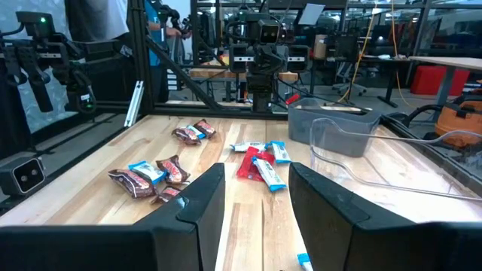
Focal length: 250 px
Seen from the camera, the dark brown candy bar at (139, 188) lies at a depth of 0.375 meters.
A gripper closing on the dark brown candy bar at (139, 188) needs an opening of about 0.028 meters.
